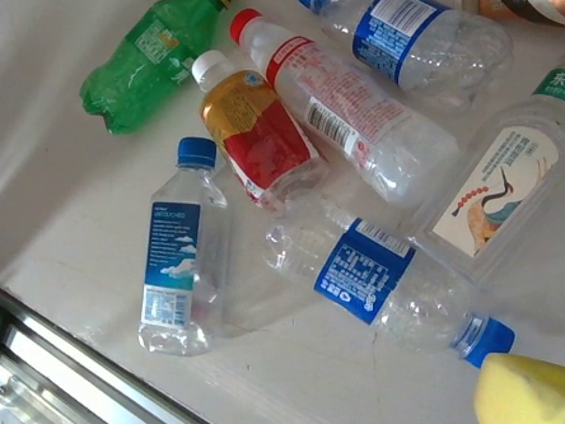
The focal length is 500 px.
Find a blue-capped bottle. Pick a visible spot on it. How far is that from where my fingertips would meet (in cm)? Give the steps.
Where the fingertips would meet: pixel (229, 376), depth ≈ 9.4 cm
Blue-capped bottle: pixel (378, 280), depth ≈ 29.5 cm
Forward = object depth - fingertip depth = 29.5 - 9.4 = 20.1 cm
Right of the fingertips ≈ 9.1 cm
Down from the fingertips ≈ 1.6 cm
Straight-line distance = sqrt(forward^2 + right^2 + down^2) = sqrt(20.1^2 + 9.1^2 + 1.6^2) = 22.1 cm
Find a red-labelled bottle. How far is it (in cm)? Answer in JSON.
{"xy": [257, 127], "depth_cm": 34.5}
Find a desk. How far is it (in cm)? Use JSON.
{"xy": [47, 197], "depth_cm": 49.6}
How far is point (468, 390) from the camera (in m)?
0.315
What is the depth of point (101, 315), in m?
0.446
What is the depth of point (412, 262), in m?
0.296
